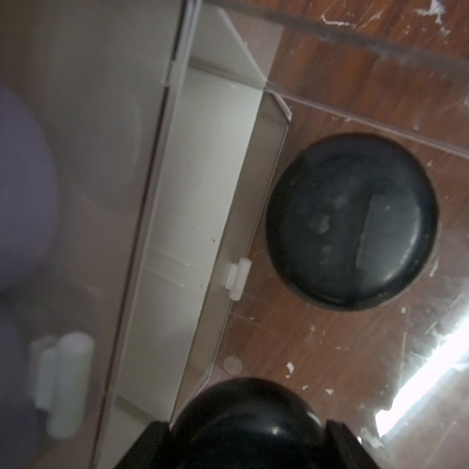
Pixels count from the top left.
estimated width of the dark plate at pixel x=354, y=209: 0.047 meters
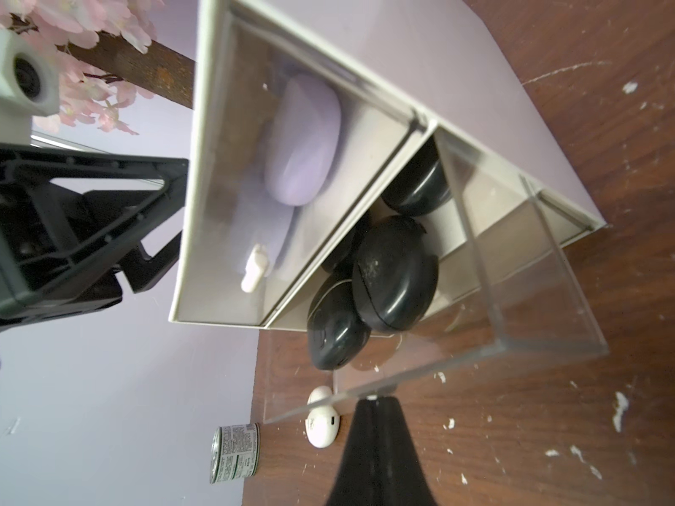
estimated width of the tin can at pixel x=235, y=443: 0.069 meters
